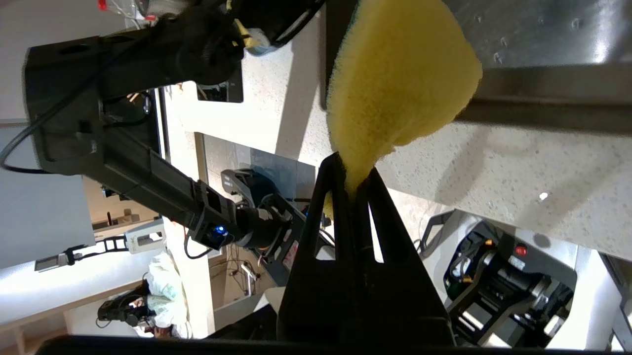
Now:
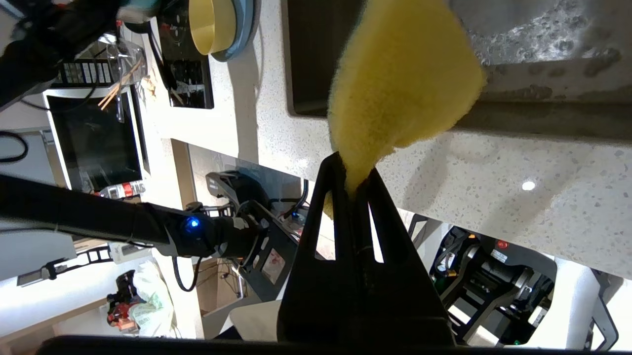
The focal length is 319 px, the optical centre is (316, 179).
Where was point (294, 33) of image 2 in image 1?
[330, 31]
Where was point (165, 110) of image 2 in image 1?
[192, 103]
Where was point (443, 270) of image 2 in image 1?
[458, 276]
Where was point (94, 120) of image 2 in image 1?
[118, 113]
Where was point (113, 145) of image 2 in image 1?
[138, 138]
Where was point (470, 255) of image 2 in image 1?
[486, 261]
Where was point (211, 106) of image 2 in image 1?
[240, 100]
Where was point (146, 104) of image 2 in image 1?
[172, 98]
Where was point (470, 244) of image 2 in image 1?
[486, 250]
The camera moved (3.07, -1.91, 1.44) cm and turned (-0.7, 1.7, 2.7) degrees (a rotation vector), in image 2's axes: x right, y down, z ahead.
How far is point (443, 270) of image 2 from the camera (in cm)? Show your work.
Same point in image 1: (458, 276)
Lens distortion: small
Without the rotation = (458, 276) rotated by (0.7, -1.7, -2.7) degrees = (451, 264)
Disparity in x = 451 - 443 = 8 px, too small to triangulate
Depth ≈ 107.2 cm
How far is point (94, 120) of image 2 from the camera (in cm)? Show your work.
Same point in image 1: (118, 113)
Lens distortion: small
Without the rotation = (118, 113) rotated by (0.7, -1.7, -2.7) degrees = (101, 117)
Disparity in x = 101 - 94 = 7 px, too small to triangulate
Depth ≈ 116.7 cm
